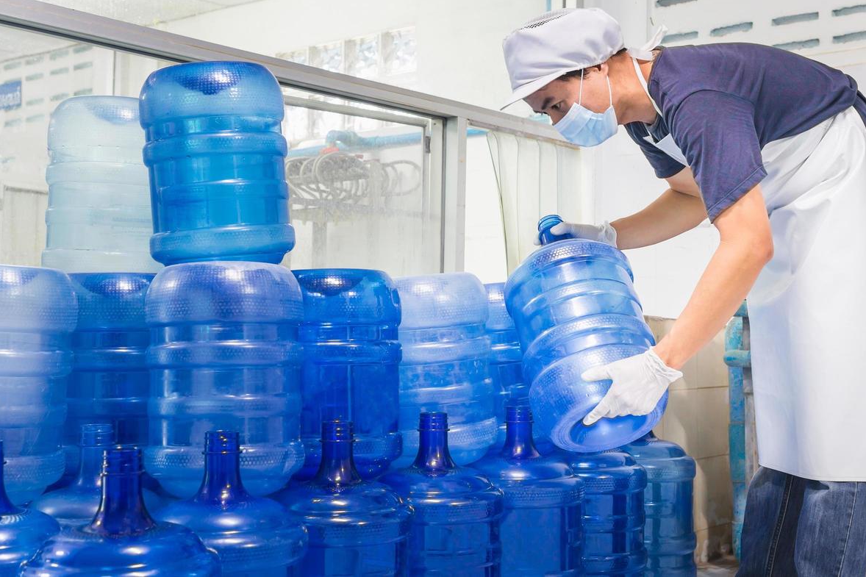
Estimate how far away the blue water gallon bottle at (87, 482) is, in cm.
174.8
